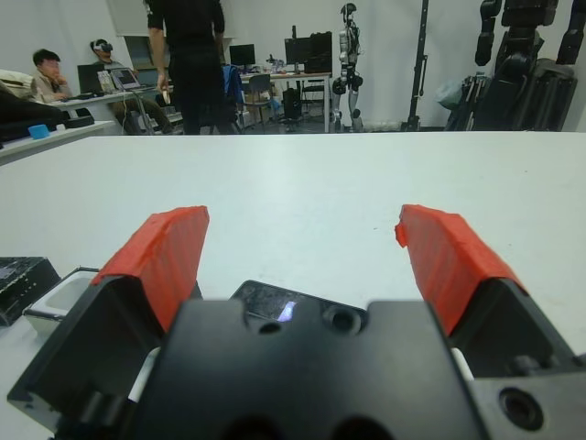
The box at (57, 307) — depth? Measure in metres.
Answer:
0.183 metres
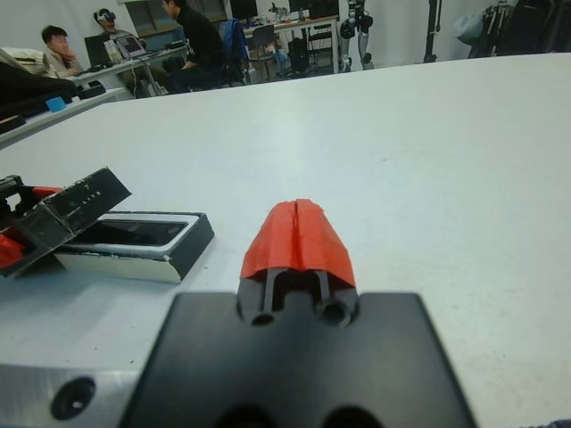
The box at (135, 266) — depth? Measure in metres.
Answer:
0.174 metres
